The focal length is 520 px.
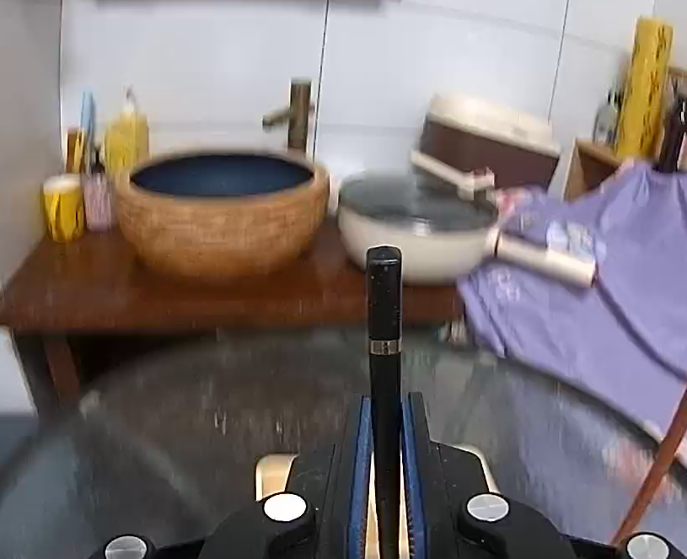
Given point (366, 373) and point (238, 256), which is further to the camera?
point (238, 256)

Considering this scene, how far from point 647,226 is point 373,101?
670 mm

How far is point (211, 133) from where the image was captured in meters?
1.100

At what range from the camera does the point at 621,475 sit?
0.493m

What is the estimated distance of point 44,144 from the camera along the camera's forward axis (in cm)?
92.6

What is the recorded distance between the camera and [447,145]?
1.000 metres

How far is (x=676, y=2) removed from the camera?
1021 mm

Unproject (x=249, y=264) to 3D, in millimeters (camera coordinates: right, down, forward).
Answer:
(-148, -24, 809)

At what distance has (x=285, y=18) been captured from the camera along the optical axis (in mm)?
1015

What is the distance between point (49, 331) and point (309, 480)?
2.600 ft

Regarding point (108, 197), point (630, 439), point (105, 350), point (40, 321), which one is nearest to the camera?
point (630, 439)

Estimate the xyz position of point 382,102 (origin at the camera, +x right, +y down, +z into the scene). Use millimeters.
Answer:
(85, -406, 1138)

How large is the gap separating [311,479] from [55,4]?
1.156 metres

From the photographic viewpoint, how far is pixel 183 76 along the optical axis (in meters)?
1.031

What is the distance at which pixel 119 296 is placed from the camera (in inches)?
30.65

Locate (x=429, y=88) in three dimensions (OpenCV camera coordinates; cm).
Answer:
(19.6, -44.6, 114.2)

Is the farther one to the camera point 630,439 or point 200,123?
point 200,123

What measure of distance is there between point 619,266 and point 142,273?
0.854 metres

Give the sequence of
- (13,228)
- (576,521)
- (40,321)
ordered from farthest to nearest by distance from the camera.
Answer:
(13,228) > (40,321) > (576,521)

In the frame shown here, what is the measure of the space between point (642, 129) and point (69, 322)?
127.3 cm

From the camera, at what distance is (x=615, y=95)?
3.825ft

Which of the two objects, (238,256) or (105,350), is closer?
(238,256)

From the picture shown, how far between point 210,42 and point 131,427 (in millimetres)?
827
